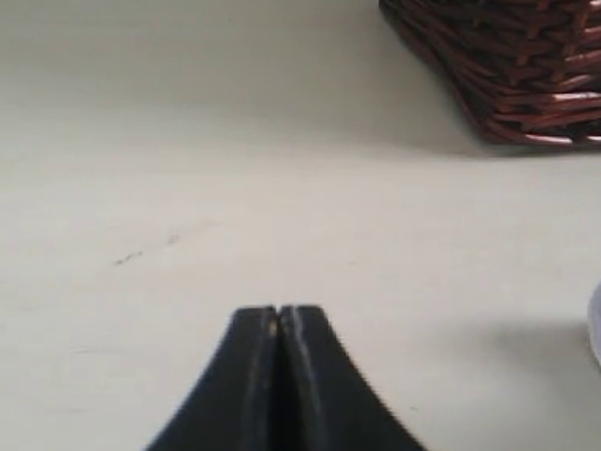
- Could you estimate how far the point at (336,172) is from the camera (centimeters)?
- 43.3 centimeters from the camera.
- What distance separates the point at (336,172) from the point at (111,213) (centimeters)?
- Around 12.5 centimeters.
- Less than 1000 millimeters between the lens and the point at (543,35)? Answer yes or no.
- yes
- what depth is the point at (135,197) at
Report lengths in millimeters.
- Depth: 403 millimeters.
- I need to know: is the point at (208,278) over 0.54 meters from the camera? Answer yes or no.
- no
